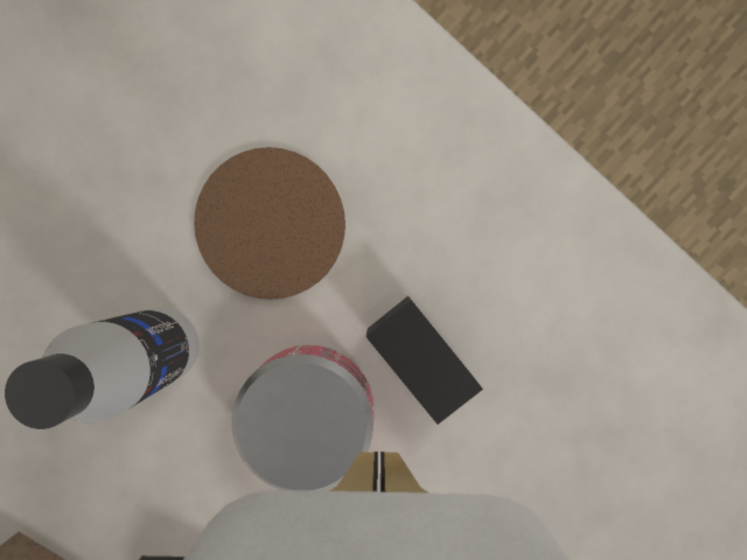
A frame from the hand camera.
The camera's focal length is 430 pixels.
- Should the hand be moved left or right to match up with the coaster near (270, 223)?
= left
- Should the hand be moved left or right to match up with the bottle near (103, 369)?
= left
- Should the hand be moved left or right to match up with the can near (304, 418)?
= left
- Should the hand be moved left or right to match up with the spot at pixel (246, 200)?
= left
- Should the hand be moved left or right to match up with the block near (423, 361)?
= right
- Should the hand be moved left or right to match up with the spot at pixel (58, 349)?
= left
